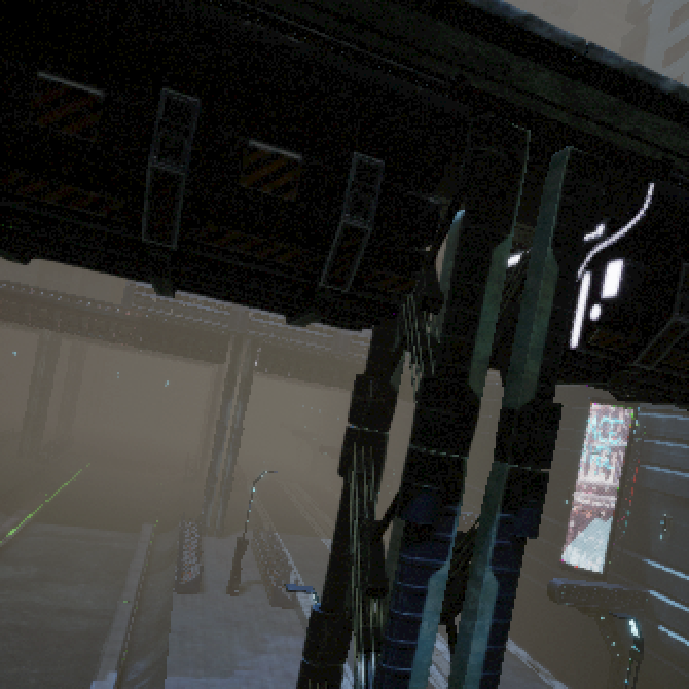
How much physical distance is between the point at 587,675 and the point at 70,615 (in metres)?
20.4

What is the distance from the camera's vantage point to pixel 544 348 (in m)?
5.97

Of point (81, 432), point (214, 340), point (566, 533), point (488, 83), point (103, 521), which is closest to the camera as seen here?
point (488, 83)

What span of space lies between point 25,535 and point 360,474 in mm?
35727

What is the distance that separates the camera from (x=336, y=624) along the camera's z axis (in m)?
7.48

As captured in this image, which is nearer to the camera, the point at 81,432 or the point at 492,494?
the point at 492,494

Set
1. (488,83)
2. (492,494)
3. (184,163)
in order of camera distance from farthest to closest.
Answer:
(492,494) → (488,83) → (184,163)

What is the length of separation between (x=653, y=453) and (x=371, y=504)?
698 inches

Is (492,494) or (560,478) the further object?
(560,478)

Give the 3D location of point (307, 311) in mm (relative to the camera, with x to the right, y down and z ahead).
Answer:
(-287, -258, 6180)

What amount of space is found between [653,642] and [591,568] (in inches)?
169

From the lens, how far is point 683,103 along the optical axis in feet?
16.4

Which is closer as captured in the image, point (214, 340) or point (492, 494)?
point (492, 494)

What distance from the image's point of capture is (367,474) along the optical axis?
7.87 metres

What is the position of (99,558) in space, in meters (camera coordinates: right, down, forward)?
(-12.44, 11.37, 35.54)

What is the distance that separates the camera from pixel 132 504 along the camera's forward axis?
1982 inches

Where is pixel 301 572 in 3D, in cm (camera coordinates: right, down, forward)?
(-213, 1221, 3434)

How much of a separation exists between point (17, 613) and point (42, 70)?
27046 millimetres

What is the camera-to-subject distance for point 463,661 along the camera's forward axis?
5752 mm

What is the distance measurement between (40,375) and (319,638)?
56.2 m

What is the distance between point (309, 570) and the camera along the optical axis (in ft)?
115

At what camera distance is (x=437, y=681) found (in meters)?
22.2

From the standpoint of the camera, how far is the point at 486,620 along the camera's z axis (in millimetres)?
5729
